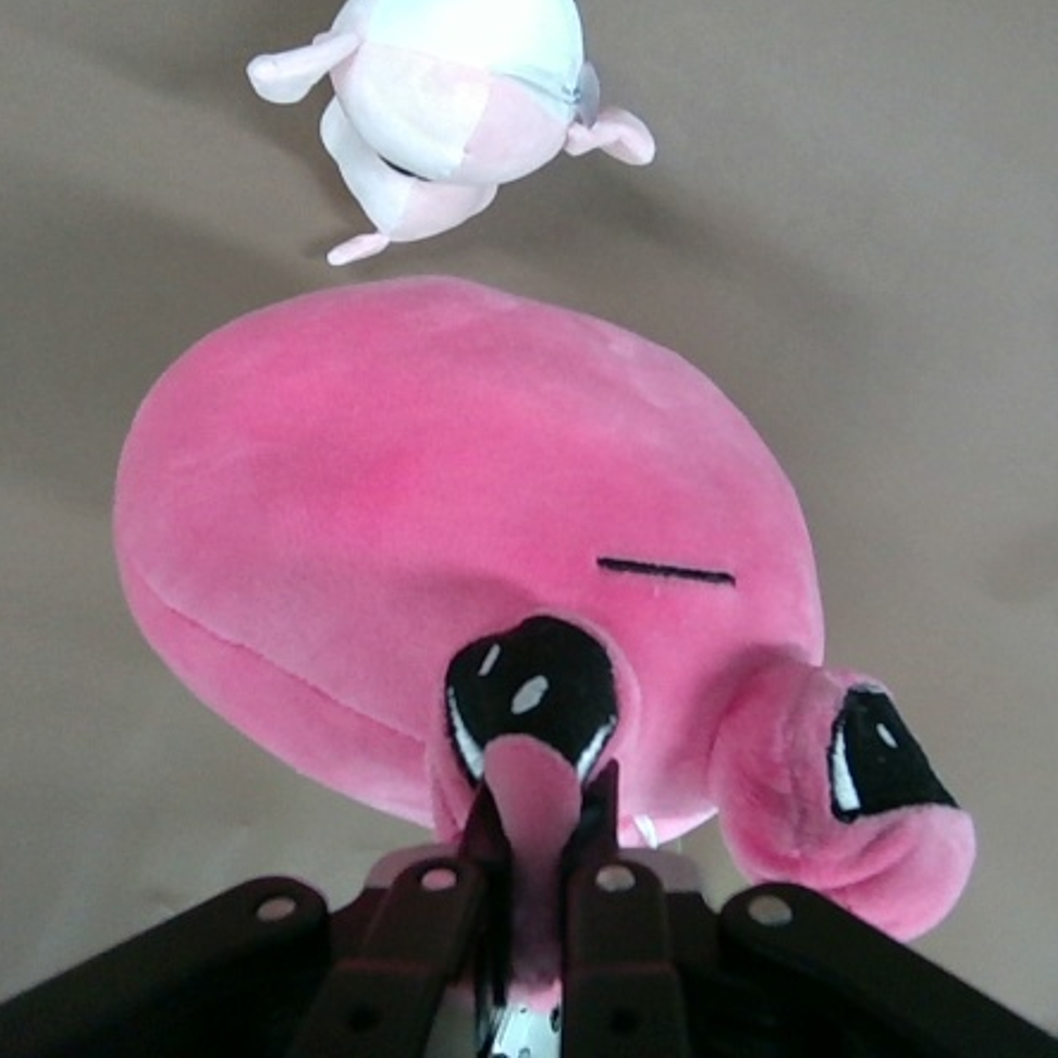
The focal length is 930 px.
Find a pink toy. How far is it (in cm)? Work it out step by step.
Location: (452, 533)
Opposite edges: (144, 406), (928, 765)
Size in the image = √((928 - 144)² + (765 - 406)²) = 862 px
True size ≈ 18.0 cm
Depth = focal length · true size / size in the image = 930 · 18.0 / 862 = 19.4 cm
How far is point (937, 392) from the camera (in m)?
0.69
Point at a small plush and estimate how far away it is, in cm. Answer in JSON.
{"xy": [452, 53], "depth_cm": 35.0}
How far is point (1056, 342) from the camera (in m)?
0.70
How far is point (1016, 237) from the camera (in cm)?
65.4
